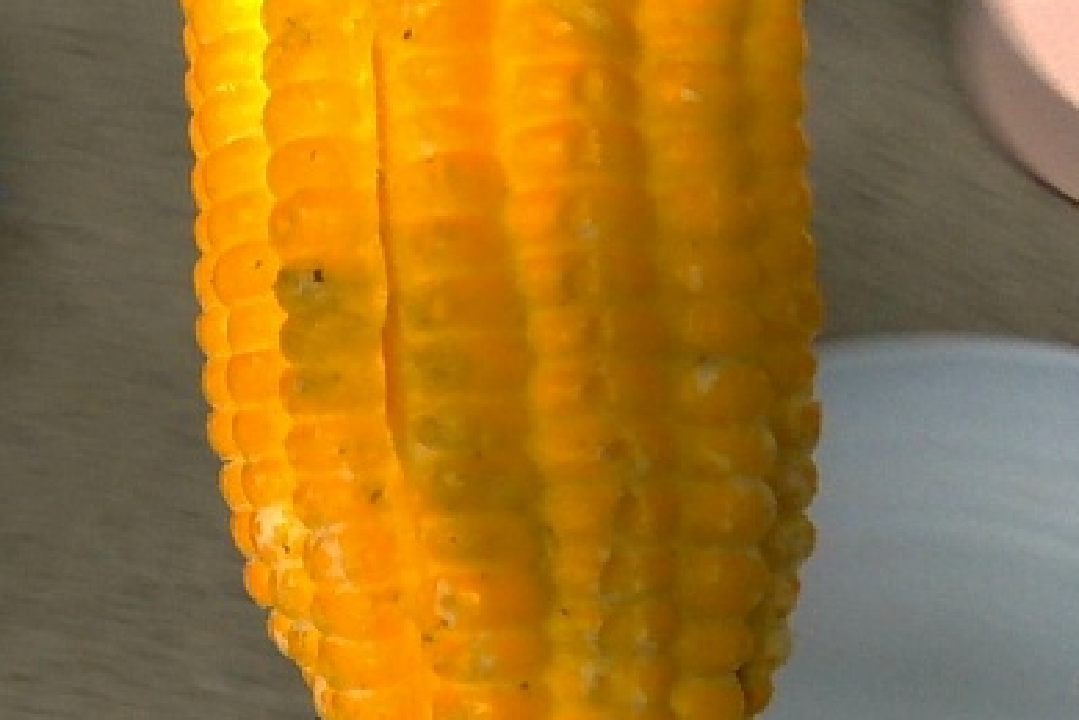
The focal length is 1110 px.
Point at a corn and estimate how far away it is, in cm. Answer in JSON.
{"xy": [493, 40], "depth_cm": 7.1}
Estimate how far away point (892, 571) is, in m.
0.218
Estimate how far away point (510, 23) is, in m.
0.071
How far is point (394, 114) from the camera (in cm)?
7.2
